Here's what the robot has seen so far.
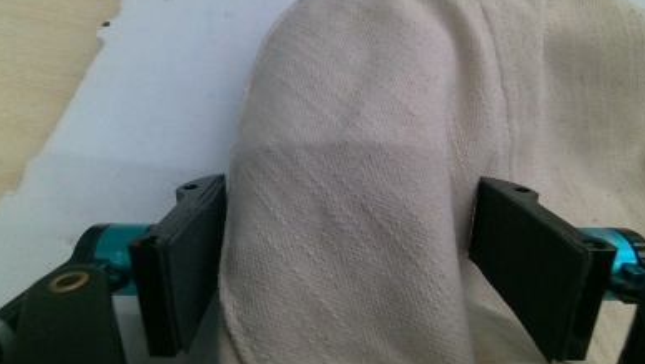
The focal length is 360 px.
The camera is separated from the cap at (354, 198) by 75 millimeters.
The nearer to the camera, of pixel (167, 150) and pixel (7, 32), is pixel (167, 150).
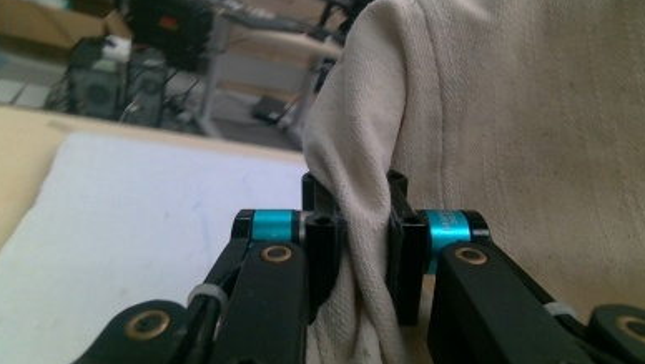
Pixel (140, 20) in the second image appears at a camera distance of 2415 millimeters.
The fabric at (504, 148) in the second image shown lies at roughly 130 millimeters from the camera.
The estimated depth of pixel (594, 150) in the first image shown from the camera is 117 millimeters.
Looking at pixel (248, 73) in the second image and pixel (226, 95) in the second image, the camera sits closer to pixel (248, 73) in the second image.
